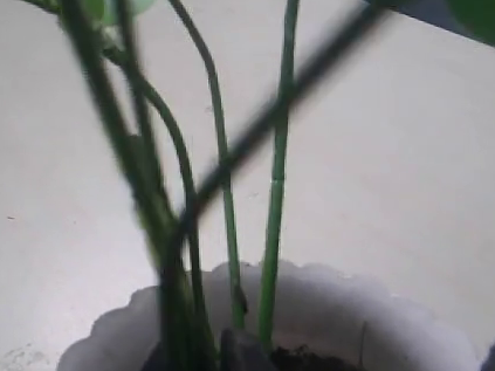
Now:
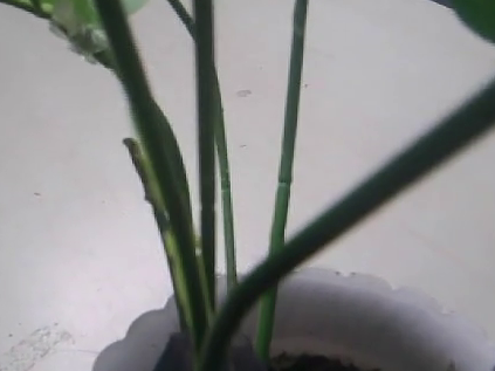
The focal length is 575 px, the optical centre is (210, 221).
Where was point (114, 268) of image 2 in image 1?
[86, 287]
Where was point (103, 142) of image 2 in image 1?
[74, 165]
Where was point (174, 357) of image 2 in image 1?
on the gripper
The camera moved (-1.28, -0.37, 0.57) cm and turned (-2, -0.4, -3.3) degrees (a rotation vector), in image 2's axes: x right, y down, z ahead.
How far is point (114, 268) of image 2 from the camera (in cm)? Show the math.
Same point in image 1: (86, 287)
Lens distortion: small
With the camera's turn undone = (86, 287) rotated by (2, 0.4, 3.3) degrees = (88, 260)
Shift in x = 88 − 114 = -26 px
Pixels from centre = 88 − 210 = -122 px
Depth = (focal length × move right − pixels from centre × move ahead) ÷ shift = (575 × (-1.28) − (-122) × 0.57) ÷ (-26) = (-736 − (-69.54)) ÷ (-26) = -666.46 ÷ (-26) = 25.6 cm
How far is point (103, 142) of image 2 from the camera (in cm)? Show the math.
Same point in image 1: (74, 165)
Lens distortion: small
With the camera's turn undone = (74, 165) rotated by (2, 0.4, 3.3) degrees = (82, 137)
Shift in x = 82 − 103 = -21 px
Pixels from centre = 82 − 210 = -128 px
Depth = (focal length × move right − pixels from centre × move ahead) ÷ shift = (575 × (-1.28) − (-128) × 0.57) ÷ (-21) = (-736 − (-72.96)) ÷ (-21) = -663.04 ÷ (-21) = 31.6 cm
